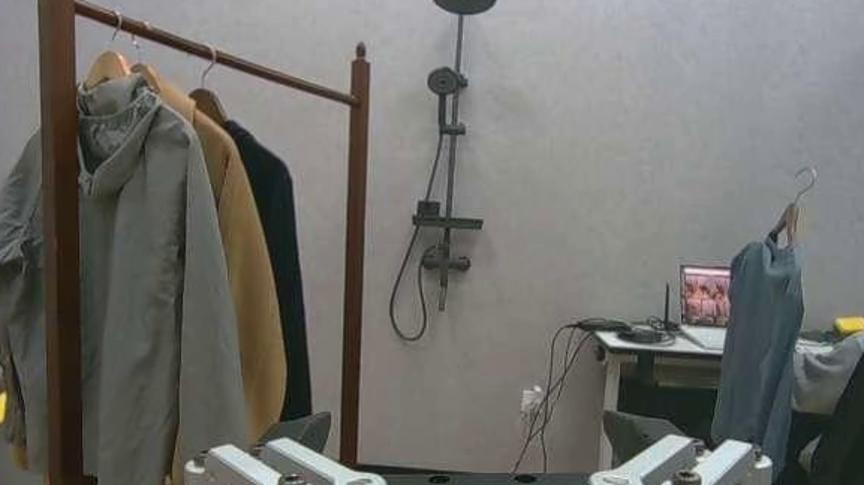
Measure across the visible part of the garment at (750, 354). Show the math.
Actual span ≈ 15.1 cm
Endpoints: (725, 351), (791, 359)
Span in pixels = √((791 - 725)² + (359 - 351)²) = 66 px
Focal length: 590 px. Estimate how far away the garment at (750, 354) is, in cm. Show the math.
Distance from the camera = focal length · actual span / span in pixels = 590 · 15.1 / 66 = 135.0 cm
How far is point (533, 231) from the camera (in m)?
2.413
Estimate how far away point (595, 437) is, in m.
2.446
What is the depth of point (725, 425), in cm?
145.0
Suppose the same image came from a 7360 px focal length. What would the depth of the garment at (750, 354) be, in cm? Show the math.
Distance from the camera = focal length · actual span / span in pixels = 7360 · 15.1 / 66 = 1683.9 cm
